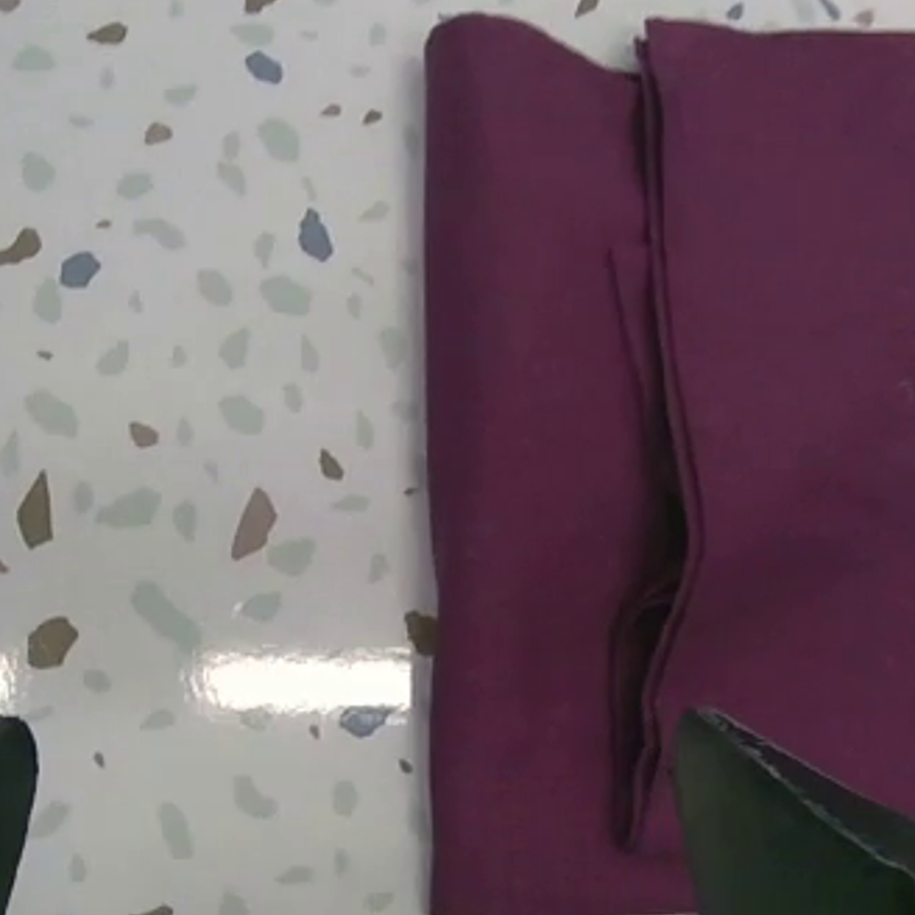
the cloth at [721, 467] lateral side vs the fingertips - Right
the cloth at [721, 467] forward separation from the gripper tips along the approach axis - 0.194 m
